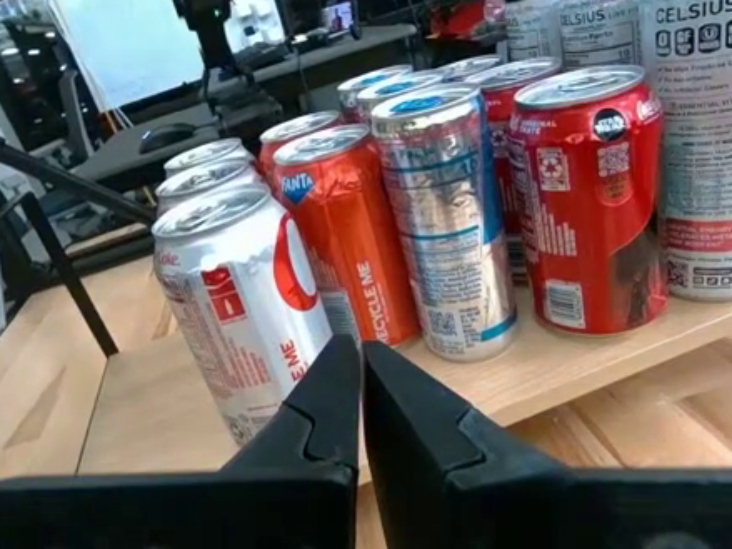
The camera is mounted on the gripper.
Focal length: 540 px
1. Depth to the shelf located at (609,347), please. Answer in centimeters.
27.8 cm, roughly.
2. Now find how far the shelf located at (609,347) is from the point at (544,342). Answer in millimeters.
About 31 mm.
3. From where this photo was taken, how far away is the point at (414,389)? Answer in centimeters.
The depth is 8.1 cm.
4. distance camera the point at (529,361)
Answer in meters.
About 0.284 m from the camera.
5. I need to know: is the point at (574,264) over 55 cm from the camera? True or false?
False
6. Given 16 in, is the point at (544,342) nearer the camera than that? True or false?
True
